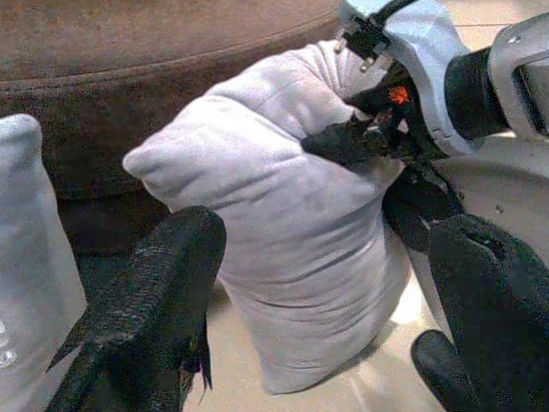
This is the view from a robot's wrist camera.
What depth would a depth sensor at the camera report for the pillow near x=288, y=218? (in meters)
0.299
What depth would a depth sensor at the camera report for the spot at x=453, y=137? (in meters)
0.219
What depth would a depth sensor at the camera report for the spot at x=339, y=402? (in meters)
0.520
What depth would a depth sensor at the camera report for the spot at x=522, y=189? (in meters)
0.270
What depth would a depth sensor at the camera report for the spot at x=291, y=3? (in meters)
0.337
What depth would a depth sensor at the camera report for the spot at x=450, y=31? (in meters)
0.213
